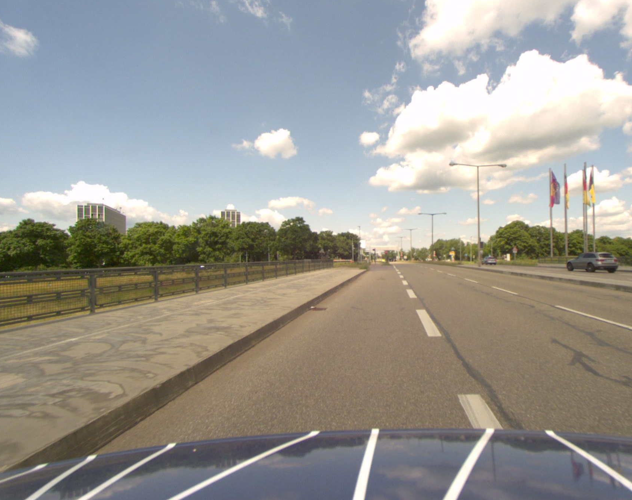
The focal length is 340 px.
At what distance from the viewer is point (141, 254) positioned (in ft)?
266

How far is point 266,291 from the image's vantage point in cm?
1470

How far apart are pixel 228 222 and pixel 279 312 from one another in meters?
75.3

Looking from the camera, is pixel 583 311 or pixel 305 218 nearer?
pixel 583 311

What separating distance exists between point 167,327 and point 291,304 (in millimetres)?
3799

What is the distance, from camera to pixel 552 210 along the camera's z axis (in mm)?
62608

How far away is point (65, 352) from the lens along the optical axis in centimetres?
617

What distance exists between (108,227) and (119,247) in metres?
5.31

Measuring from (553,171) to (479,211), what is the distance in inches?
1849

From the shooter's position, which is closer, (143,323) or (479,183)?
(143,323)

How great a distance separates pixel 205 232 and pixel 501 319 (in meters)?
75.4

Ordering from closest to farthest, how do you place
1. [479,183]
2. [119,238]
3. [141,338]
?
[141,338] → [479,183] → [119,238]

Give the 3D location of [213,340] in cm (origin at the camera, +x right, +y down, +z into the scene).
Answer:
(-176, 164, 654)

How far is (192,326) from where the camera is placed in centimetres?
785

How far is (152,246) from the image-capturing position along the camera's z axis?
3160 inches

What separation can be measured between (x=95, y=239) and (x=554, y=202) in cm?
9780

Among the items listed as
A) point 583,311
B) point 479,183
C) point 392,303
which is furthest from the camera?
point 479,183

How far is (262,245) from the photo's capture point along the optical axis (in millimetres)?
77535

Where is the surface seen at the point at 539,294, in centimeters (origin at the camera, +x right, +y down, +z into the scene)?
(844, 167, 1142)

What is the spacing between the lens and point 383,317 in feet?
29.6

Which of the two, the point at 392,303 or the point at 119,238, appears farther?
the point at 119,238

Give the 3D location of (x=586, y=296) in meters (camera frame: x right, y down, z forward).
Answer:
(9.46, 1.60, 10.32)

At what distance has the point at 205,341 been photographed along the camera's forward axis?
256 inches
